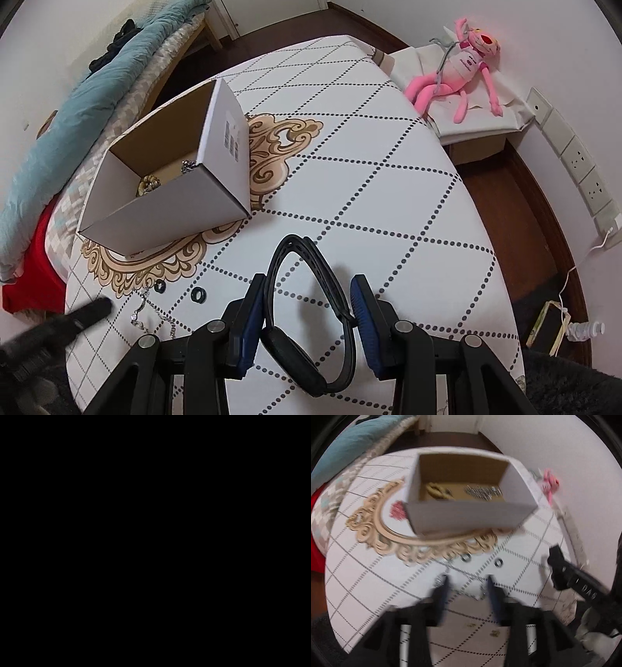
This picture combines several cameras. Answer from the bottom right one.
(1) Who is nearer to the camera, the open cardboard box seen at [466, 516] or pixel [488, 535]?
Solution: open cardboard box seen at [466, 516]
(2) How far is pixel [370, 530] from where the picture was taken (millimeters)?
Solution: 150
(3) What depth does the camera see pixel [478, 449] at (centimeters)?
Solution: 113.9
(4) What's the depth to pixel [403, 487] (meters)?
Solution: 0.192
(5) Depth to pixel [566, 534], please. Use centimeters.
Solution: 60.4
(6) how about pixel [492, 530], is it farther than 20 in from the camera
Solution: No
